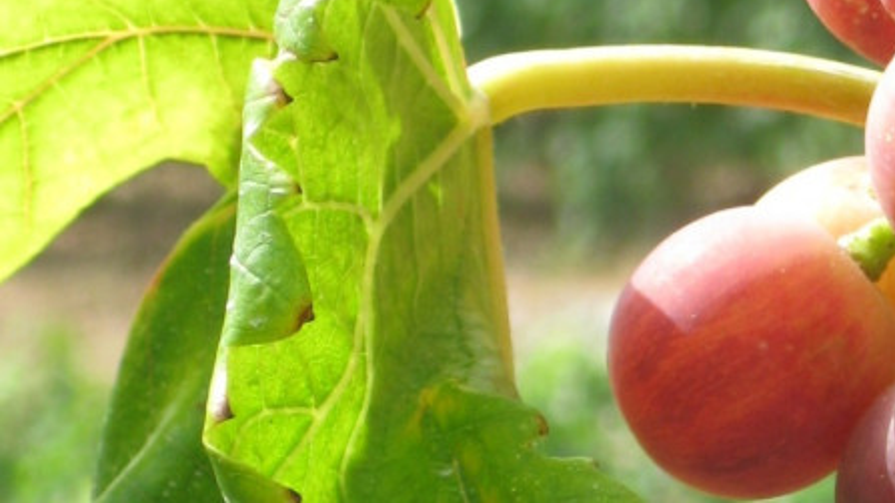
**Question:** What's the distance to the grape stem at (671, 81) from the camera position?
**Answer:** 24.2 cm.

